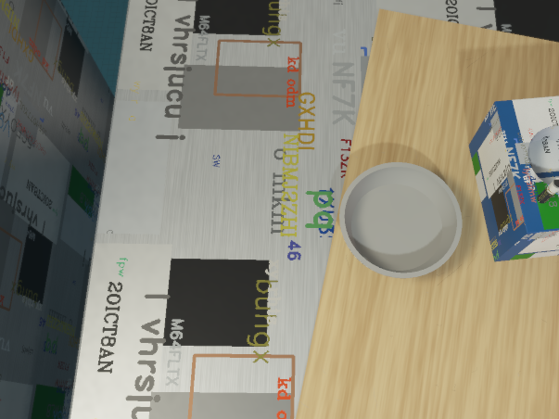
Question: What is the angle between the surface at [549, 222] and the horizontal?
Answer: 0°.

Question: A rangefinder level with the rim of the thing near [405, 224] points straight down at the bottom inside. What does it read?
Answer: 1.8 cm.

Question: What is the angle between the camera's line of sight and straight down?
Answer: 21°.

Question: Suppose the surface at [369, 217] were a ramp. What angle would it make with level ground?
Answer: 0°.

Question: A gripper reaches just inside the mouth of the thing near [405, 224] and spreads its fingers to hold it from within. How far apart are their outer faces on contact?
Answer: 8.2 cm.

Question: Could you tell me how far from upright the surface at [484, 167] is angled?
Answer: 0°.

